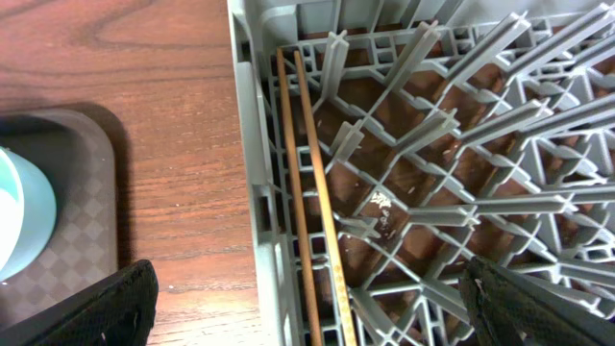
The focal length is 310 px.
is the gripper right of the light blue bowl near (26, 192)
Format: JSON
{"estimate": true}
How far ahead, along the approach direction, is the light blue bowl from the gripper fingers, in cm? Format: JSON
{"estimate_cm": 11}
